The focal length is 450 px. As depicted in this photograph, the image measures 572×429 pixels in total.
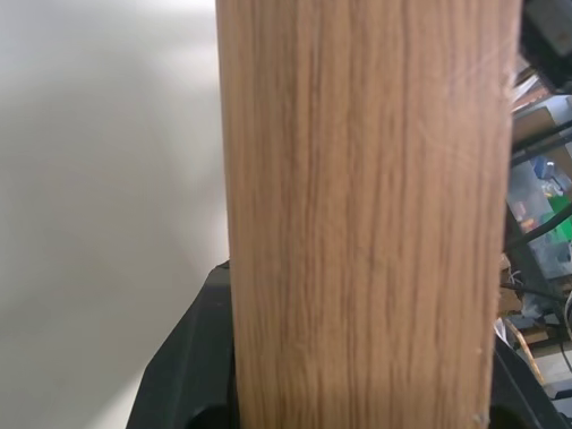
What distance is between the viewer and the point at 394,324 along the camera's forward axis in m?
0.056

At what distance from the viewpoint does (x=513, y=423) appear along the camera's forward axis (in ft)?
0.199

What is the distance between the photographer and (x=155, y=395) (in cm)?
6.0

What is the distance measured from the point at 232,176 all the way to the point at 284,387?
28 mm

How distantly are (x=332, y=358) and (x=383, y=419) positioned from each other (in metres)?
0.011

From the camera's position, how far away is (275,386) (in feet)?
0.187

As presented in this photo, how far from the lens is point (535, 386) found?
0.216 feet

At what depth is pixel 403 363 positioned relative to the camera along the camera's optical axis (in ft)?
0.184

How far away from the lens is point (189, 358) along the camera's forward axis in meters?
0.065

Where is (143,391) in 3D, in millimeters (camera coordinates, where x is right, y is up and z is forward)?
(-20, -25, 61)

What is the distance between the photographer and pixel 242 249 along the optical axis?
5.7 cm

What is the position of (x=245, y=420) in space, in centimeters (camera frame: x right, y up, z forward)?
(-0.6, -2.8, 5.9)

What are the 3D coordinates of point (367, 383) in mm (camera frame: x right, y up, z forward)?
(10, -21, 56)

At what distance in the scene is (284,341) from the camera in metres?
0.056

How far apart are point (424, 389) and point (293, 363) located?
17 millimetres
